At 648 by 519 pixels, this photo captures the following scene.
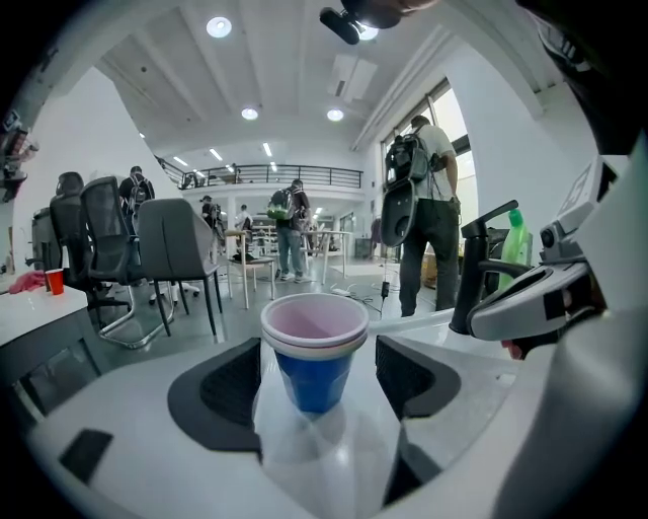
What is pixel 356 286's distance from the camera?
2.09 metres

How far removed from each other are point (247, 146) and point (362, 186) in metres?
4.98

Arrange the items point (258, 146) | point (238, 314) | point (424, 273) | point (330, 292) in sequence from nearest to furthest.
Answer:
point (238, 314) < point (330, 292) < point (424, 273) < point (258, 146)

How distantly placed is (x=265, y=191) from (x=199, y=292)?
4713 millimetres

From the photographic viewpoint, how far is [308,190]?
549.3cm

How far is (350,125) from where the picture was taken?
481.8 centimetres

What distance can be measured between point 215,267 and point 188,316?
0.54 metres

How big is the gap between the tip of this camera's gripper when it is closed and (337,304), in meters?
0.03

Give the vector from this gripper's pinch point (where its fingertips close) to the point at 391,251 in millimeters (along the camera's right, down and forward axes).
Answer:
(2231, -339, 4636)

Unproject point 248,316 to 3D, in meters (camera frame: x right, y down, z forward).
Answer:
(-0.599, 0.454, 1.126)

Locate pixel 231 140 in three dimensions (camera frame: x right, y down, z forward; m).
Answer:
(-3.693, -4.869, 4.696)

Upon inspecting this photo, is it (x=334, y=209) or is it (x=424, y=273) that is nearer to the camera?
(x=424, y=273)

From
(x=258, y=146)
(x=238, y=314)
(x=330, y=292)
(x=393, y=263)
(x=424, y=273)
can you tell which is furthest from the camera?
(x=258, y=146)

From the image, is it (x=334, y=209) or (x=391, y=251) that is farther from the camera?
(x=334, y=209)

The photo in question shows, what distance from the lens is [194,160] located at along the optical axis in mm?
4800

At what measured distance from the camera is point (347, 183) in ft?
18.85

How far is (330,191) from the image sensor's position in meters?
5.61

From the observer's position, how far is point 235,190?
4.90 meters

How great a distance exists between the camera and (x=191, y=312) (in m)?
1.04

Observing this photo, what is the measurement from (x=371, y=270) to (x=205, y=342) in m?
3.11

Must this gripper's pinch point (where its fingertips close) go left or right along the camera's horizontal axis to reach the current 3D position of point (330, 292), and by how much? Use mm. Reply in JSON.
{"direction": "right", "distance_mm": 86}

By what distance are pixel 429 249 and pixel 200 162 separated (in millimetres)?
8645

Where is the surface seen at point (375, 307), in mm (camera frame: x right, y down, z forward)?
(512, 461, 1420)

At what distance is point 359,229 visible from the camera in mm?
6175

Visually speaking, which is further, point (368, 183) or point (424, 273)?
point (368, 183)

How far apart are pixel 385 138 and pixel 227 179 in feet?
20.46

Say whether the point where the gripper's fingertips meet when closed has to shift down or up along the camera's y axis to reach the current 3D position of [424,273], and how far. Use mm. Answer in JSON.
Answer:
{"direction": "down", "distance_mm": 154}
